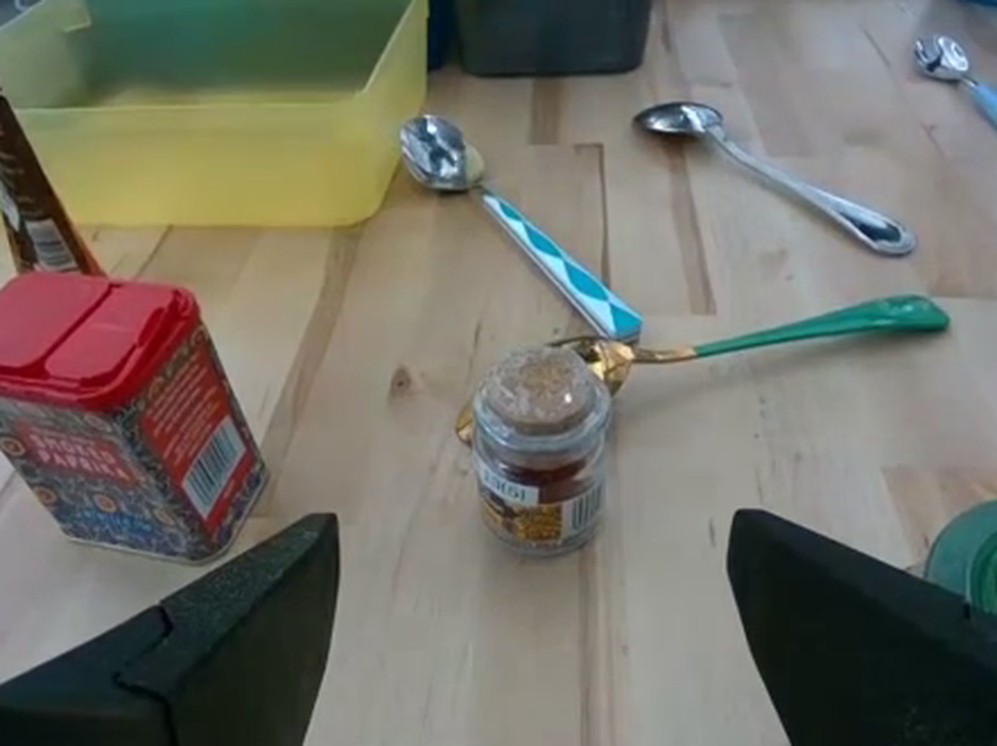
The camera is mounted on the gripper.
Suppose a sheet of paper hides the photo's left half. Would most of the yellow bin located at (215, 111) be hidden?
Yes.
Where, left or right, would the yellow bin located at (215, 111) be in a left-right mirrored copy of the picture?
Right.
Assuming the lens faces north, is the small spice jar located at (541, 403) east or west of the packet located at (48, 249)?
East.
Rejecting the object shown higher in the frame, which of the small spice jar located at (541, 403) or the packet located at (48, 249) would be chosen?
The small spice jar.
To guide a person at the camera from the packet located at (48, 249) to the small spice jar located at (541, 403), do I say go left or right?
Right.
If a torch held at the camera lights two identical objects, which ends up lit more weakly, the small spice jar located at (541, 403) or the packet located at (48, 249)?
The packet.
